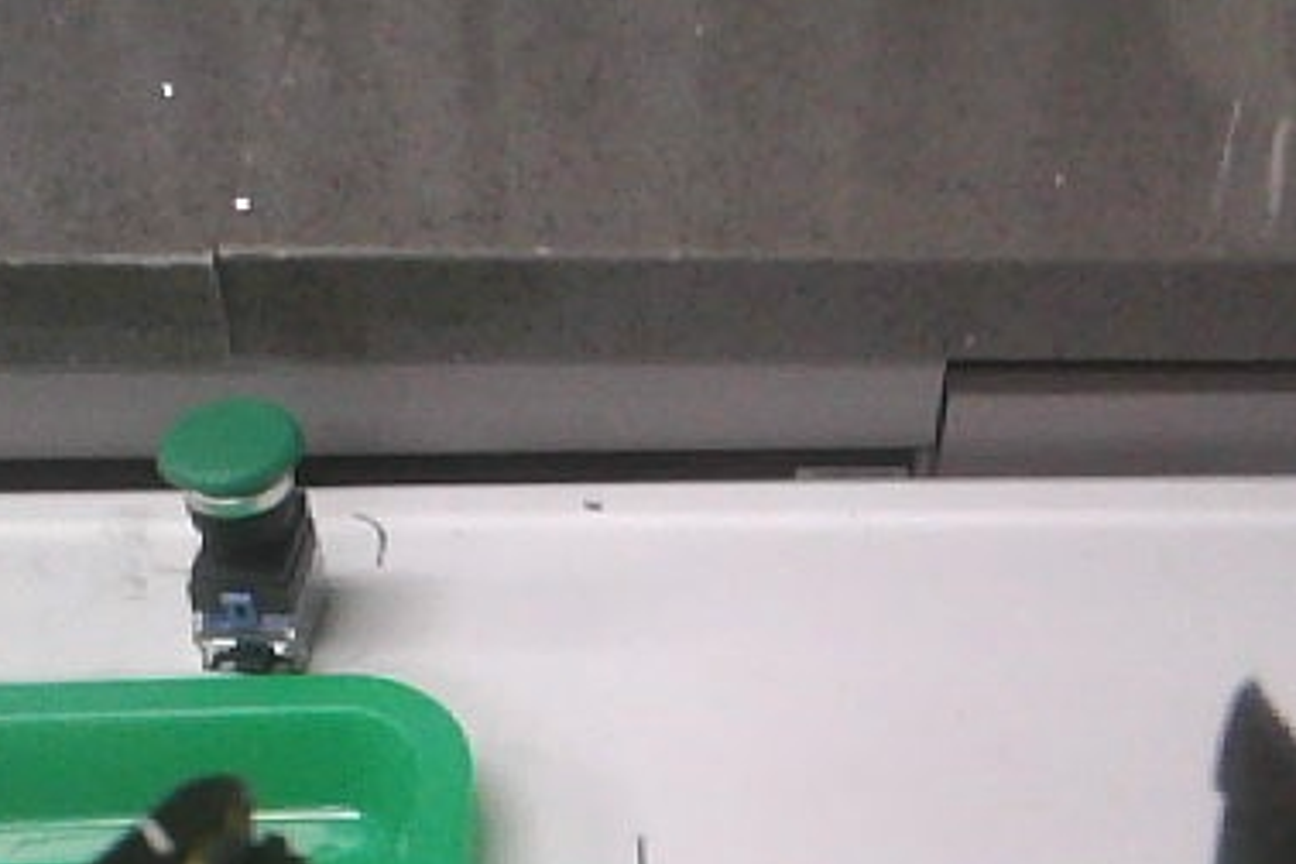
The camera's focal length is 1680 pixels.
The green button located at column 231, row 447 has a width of 3.7 cm.
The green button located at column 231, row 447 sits 46.1 cm from the camera.
